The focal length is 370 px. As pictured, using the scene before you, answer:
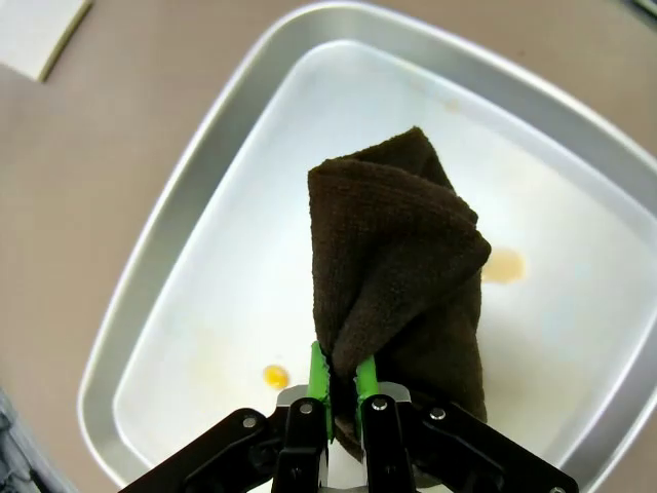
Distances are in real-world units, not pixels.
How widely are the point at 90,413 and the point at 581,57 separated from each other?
40.7 centimetres

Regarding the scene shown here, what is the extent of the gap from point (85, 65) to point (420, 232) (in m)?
0.35

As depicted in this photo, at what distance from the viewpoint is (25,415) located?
0.905ft

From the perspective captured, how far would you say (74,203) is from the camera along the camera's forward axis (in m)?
0.26

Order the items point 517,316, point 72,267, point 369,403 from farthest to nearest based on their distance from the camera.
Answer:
point 72,267 → point 517,316 → point 369,403

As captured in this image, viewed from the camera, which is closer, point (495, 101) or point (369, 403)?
point (369, 403)

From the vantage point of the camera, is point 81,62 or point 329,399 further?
point 81,62

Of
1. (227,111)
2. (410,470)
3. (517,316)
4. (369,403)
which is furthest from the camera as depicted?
(227,111)

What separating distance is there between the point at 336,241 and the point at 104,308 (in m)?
0.22

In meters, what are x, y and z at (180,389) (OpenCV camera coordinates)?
(-0.097, 0.089, 0.221)

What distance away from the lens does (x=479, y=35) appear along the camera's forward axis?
0.19m

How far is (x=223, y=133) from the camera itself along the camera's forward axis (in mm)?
206

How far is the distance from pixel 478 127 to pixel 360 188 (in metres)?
0.11

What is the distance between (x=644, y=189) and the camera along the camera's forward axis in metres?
0.15

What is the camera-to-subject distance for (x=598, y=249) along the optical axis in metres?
0.17

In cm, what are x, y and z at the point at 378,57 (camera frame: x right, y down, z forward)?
(3.0, -11.7, 20.1)

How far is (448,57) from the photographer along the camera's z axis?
180 millimetres

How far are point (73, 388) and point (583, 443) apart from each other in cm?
37.4

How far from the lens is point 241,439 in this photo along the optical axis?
3.36 inches

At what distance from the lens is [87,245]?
0.830ft

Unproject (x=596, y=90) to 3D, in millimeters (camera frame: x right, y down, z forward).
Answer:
(162, -98, 169)

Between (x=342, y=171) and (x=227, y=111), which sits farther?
(x=227, y=111)

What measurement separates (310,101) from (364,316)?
0.477ft
